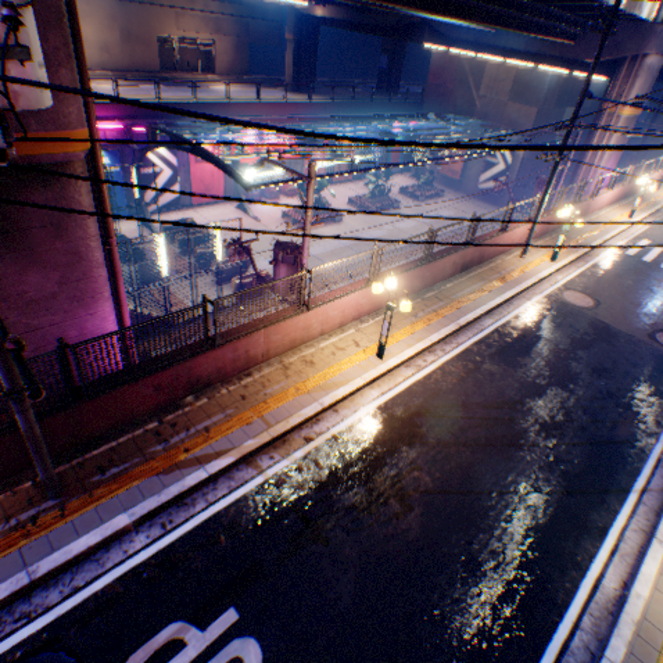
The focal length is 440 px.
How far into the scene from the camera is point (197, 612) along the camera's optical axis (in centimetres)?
675

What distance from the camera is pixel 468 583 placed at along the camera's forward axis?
737cm

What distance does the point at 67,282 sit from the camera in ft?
27.9

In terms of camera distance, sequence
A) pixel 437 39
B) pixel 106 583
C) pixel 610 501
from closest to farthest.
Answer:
pixel 106 583 < pixel 610 501 < pixel 437 39

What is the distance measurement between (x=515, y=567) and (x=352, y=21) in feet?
134

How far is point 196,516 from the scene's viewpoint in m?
7.91

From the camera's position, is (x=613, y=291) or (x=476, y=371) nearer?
(x=476, y=371)

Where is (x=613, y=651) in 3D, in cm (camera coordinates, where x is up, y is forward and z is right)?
(-472, 654, 419)

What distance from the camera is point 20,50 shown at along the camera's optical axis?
328 centimetres

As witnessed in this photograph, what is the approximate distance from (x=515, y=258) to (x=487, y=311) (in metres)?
4.85

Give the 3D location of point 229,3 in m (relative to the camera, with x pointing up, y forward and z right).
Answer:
(35.73, 47.44, -10.99)

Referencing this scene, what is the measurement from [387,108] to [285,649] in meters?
43.8

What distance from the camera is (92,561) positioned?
7.19 m

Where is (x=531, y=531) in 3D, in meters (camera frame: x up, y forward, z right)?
(-3.71, 8.20, 3.74)

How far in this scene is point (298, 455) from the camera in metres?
9.12

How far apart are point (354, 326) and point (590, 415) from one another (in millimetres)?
6487

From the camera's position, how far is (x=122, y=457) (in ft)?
27.8

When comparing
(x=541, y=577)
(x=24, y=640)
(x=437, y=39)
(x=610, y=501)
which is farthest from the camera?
(x=437, y=39)

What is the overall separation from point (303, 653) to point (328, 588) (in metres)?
0.92

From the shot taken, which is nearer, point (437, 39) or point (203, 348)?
point (203, 348)

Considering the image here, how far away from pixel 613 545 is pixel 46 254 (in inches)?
453

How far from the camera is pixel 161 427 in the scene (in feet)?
29.9
